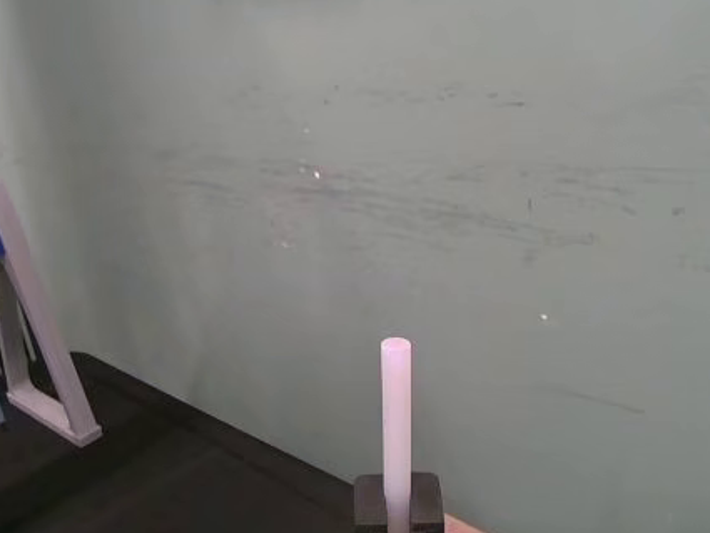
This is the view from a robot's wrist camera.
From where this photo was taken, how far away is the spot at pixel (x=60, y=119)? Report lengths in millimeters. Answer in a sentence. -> The depth is 1259 millimeters.
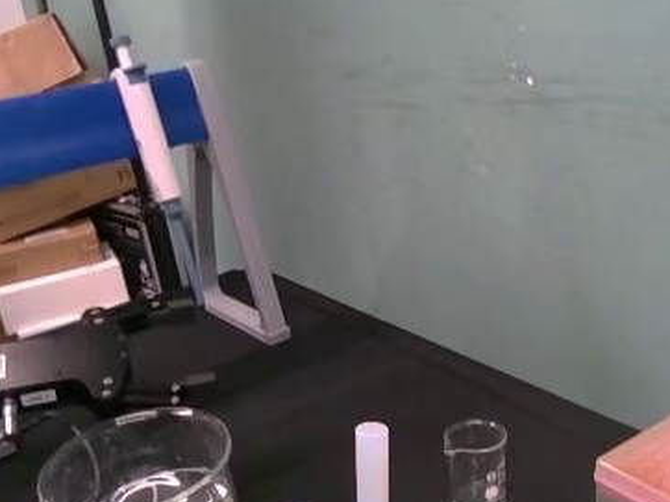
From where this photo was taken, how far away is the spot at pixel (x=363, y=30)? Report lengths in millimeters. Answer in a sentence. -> The depth is 1076 millimeters.
